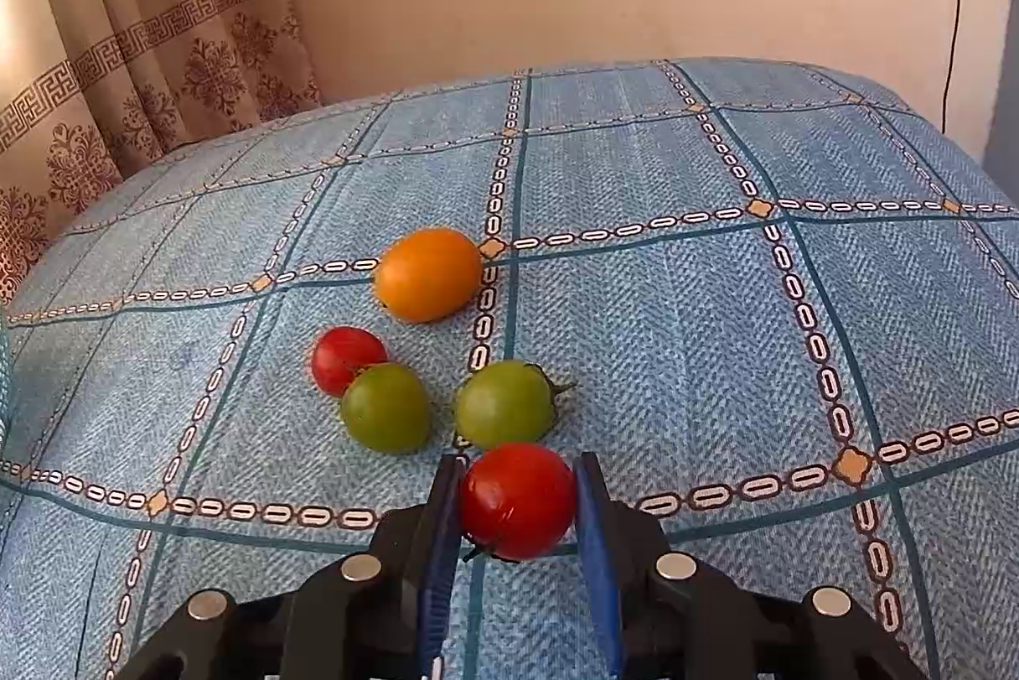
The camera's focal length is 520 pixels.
1. Is the orange fruit at 427,274 under 31 millimetres wide? Reply YES or NO.
NO
2. To get the blue checked cloth at 827,357 over to the orange fruit at 427,274, would it have to go right or left in the image?
left
